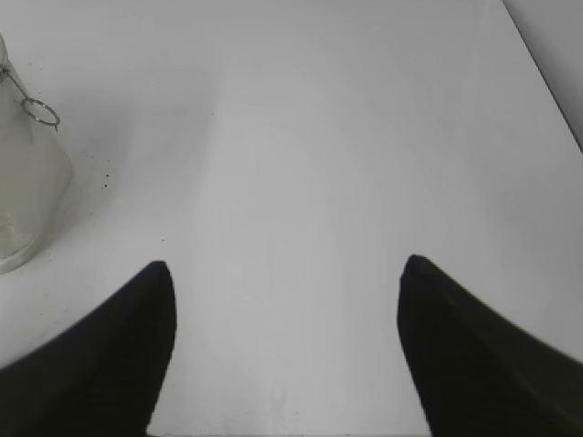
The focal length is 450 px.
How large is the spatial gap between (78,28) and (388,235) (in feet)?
1.524

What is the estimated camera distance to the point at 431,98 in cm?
49.2

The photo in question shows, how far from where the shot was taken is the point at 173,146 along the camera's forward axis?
45.5 cm

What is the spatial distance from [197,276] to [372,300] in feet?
0.473

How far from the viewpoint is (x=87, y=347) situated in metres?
0.080

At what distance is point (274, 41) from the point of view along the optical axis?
1.798ft

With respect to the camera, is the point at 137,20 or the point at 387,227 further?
the point at 137,20

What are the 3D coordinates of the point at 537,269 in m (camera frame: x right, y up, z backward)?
(0.205, -0.042, -0.379)

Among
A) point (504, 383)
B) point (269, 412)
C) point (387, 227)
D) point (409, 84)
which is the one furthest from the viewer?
point (409, 84)

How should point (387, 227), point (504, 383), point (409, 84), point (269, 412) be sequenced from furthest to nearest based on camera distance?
point (409, 84)
point (387, 227)
point (269, 412)
point (504, 383)

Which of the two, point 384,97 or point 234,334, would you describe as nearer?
point 234,334

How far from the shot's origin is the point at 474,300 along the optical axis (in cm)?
9.5

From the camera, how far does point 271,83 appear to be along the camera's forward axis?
0.507 m

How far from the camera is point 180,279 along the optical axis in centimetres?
37.5

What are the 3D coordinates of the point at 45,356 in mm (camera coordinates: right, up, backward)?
(-41, -23, -78)

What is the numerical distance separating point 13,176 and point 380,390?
30.0cm

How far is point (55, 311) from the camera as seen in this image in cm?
36.1

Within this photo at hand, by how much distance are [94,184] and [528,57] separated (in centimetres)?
50.3

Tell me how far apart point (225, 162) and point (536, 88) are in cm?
35.6

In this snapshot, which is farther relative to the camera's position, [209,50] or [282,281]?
[209,50]

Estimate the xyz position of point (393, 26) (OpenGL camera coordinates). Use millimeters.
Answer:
(129, 243, -564)

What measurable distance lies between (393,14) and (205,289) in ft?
1.426

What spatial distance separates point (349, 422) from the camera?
12.45 inches
